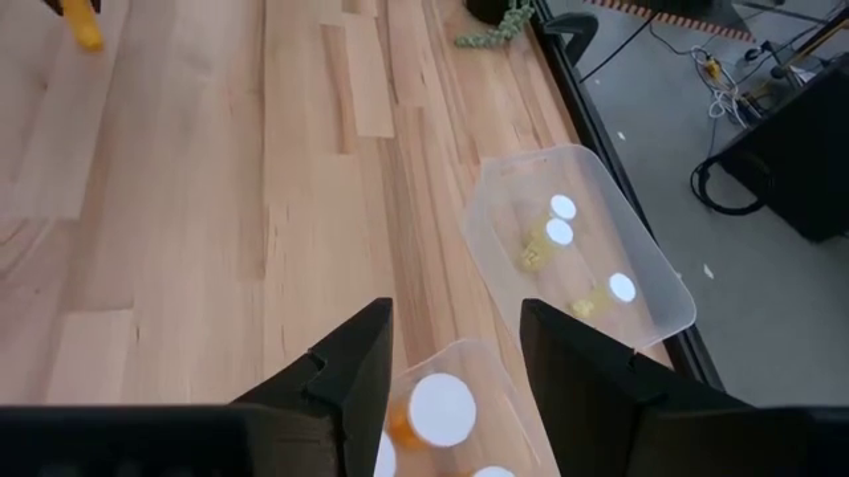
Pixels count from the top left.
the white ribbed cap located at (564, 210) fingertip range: 0.32m
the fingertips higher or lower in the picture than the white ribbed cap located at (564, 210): lower
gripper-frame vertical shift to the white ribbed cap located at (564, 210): down: 0.06m
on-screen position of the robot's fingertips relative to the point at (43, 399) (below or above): above
